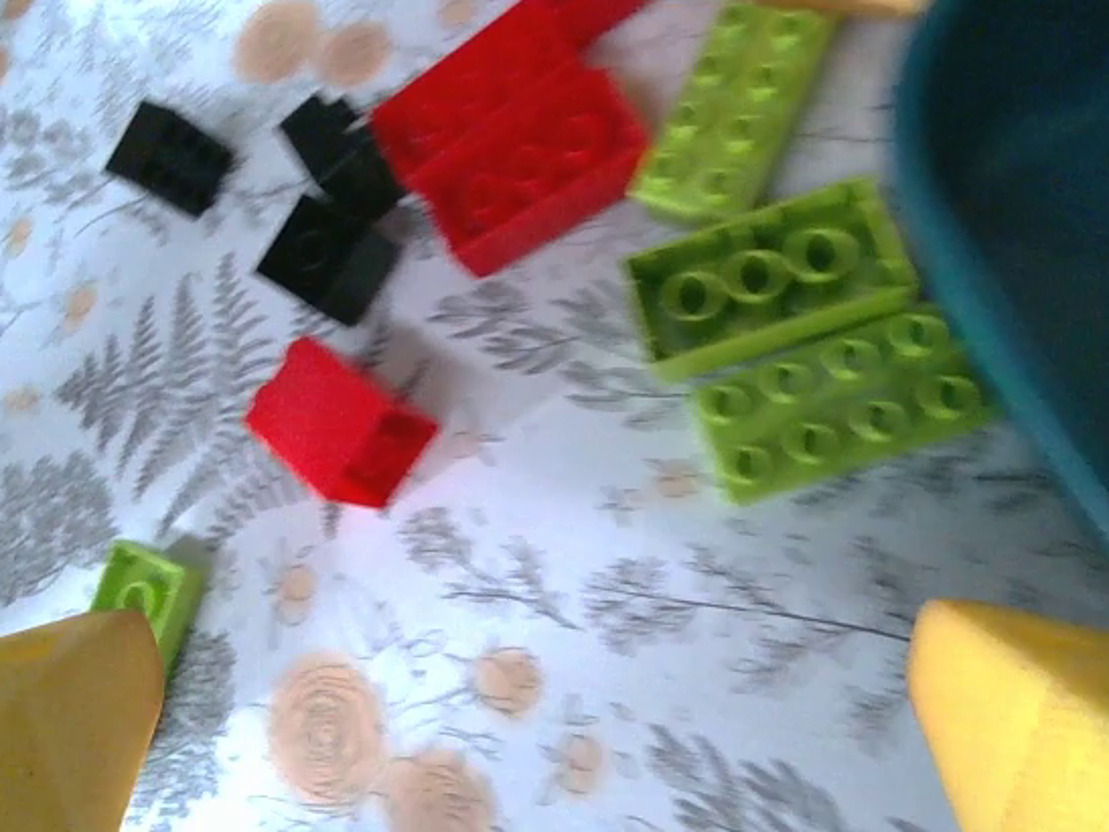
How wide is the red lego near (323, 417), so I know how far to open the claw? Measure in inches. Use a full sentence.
To grasp the red lego near (323, 417), the gripper must open about 1.3 in.
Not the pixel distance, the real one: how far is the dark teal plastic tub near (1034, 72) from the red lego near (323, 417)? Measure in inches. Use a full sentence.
The Euclidean distance from the dark teal plastic tub near (1034, 72) to the red lego near (323, 417) measures 7.7 in.
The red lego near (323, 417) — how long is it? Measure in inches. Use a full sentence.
The real-world length of the red lego near (323, 417) comes to approximately 1.8 in.
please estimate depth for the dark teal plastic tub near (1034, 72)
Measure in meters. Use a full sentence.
The dark teal plastic tub near (1034, 72) lies at roughly 0.183 m from the camera.
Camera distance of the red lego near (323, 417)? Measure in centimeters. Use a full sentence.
In camera coordinates, the red lego near (323, 417) has a depth of 21.7 cm.
